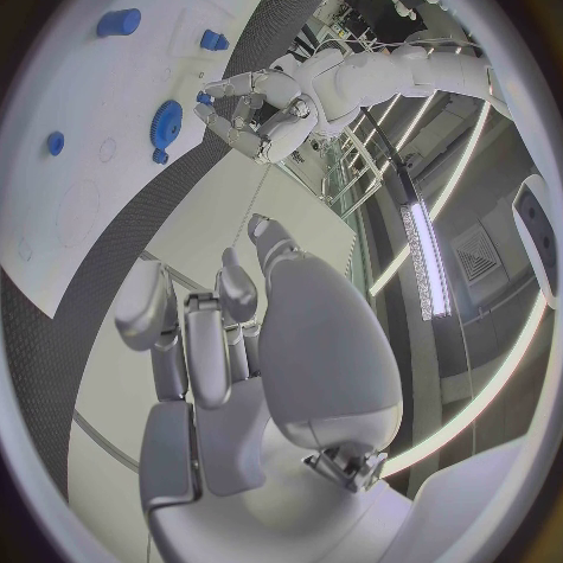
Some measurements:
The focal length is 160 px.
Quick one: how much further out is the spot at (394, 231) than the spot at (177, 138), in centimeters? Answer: 161.2
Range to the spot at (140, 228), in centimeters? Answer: 22.0
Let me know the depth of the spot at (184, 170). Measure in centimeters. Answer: 28.8
